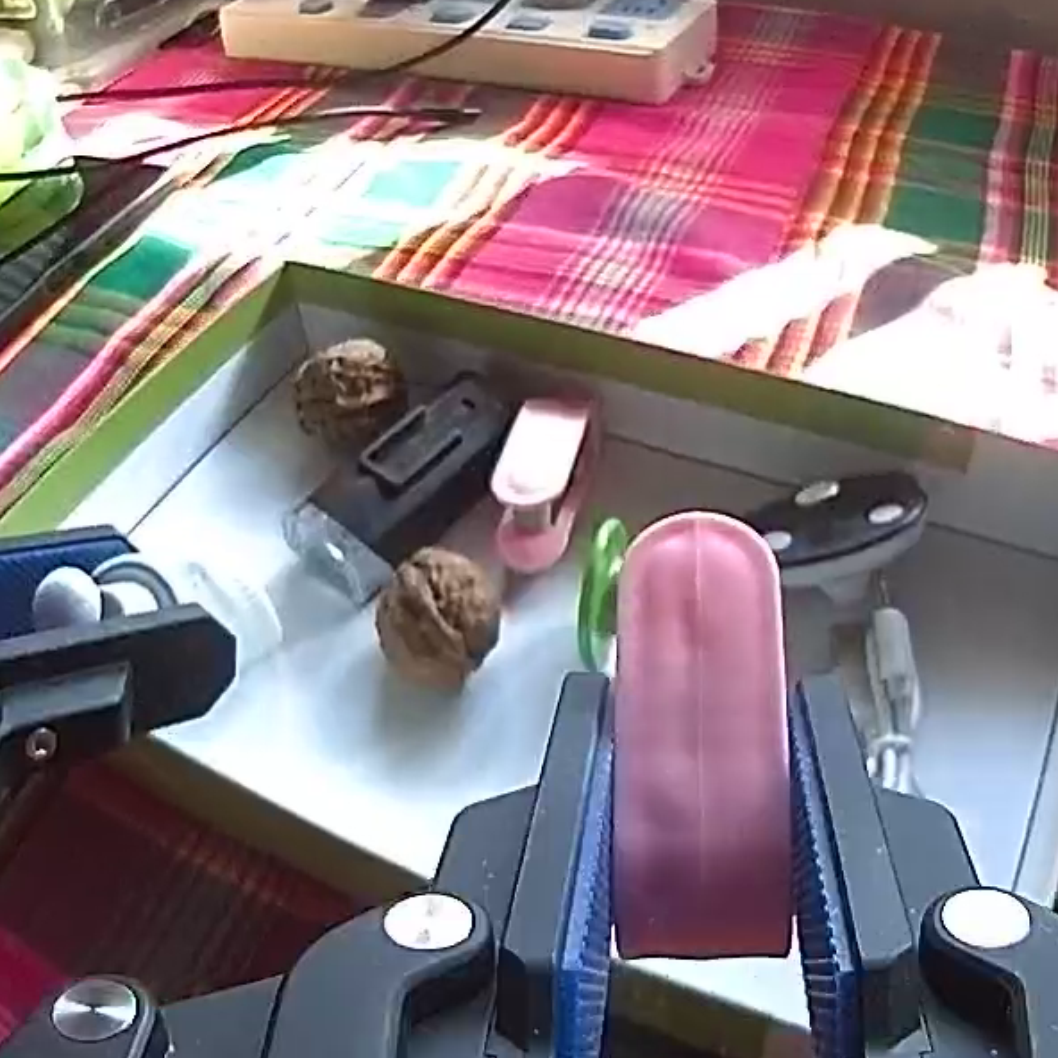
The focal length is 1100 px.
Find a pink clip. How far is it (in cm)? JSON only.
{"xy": [542, 463], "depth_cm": 25.8}
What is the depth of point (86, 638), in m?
0.137
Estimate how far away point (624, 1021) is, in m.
0.181
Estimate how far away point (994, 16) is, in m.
0.538
